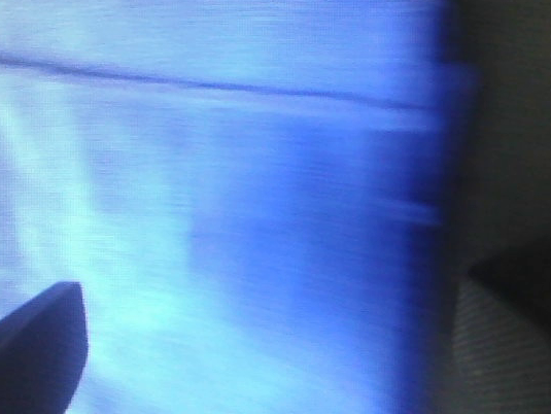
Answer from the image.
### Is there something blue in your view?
Yes, a large blue item fills much of the view.

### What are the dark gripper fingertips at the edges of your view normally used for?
Grasping and holding objects.

### Distance from camera to the towel at (207, 210): does it exceed 27 cm?
No

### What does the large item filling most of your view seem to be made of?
It seems to be made of woven fabric.

